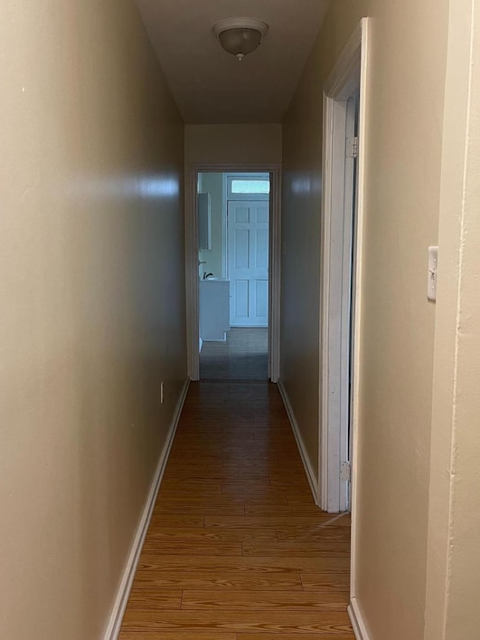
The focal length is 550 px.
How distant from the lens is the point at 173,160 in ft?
13.0

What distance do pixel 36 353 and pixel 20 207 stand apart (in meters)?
0.30

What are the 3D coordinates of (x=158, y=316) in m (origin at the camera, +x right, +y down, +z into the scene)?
(-0.45, -0.02, 3.05)

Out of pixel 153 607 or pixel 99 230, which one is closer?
pixel 99 230

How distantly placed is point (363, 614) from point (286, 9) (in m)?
2.42

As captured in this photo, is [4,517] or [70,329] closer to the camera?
[4,517]

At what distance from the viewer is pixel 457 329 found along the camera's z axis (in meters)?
1.04

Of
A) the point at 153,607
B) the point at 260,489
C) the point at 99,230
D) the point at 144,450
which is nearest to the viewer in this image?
the point at 99,230

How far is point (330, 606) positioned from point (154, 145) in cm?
231

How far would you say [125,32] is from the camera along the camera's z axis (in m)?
2.10

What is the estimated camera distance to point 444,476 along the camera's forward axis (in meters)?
1.10

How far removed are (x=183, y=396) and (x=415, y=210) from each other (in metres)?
3.46

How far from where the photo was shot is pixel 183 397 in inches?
178

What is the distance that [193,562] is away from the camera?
2.32 metres

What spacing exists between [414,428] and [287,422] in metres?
2.76

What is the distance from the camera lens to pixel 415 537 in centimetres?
133

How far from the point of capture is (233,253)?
7.89 metres

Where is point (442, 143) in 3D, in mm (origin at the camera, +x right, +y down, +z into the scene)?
(406, -354, 1115)

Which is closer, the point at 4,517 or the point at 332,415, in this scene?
the point at 4,517

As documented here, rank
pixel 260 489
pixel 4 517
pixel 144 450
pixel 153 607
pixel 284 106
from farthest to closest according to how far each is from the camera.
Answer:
pixel 284 106, pixel 260 489, pixel 144 450, pixel 153 607, pixel 4 517

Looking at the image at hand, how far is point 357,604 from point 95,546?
97 cm

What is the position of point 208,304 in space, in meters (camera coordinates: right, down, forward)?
(-0.40, -0.19, 6.92)

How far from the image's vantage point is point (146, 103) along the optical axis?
104 inches
